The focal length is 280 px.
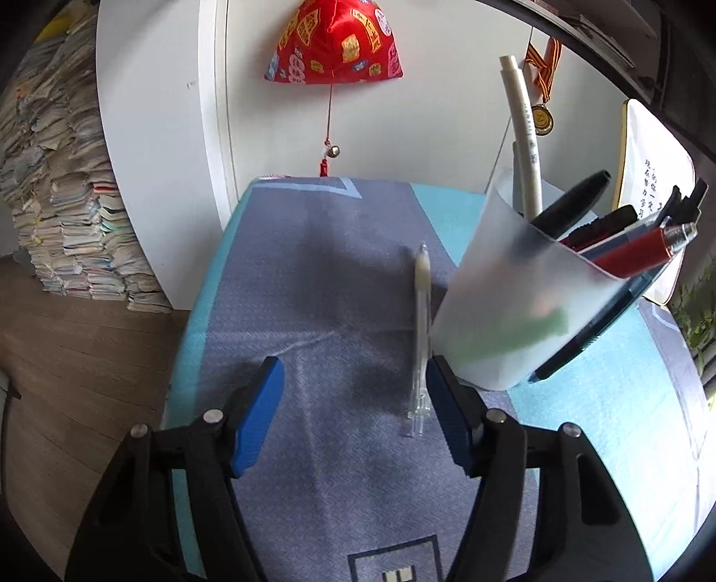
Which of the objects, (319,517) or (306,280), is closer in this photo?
(319,517)

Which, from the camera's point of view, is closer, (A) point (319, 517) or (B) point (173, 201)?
(A) point (319, 517)

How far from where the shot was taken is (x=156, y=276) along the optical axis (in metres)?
0.553

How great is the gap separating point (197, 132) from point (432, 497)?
51.1cm

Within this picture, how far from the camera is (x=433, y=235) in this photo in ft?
0.736

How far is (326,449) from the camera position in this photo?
0.350 ft

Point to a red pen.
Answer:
[640,251]

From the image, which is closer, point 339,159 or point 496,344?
point 496,344

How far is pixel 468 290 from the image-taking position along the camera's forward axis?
109 mm

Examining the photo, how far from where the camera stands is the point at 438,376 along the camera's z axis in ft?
0.321

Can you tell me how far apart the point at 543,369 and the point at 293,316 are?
142 millimetres

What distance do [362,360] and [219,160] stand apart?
471 millimetres

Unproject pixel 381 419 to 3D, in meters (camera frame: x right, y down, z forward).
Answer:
(0.010, 0.060, 0.119)

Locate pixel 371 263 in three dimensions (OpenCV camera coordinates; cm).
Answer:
(0.8, -2.0, 19.0)

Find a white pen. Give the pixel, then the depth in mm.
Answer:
[524, 134], 67 mm

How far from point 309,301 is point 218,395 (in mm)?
76

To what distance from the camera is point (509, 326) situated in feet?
0.325

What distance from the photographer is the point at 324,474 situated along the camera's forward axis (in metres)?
0.099

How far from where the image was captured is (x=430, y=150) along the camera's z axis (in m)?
0.452
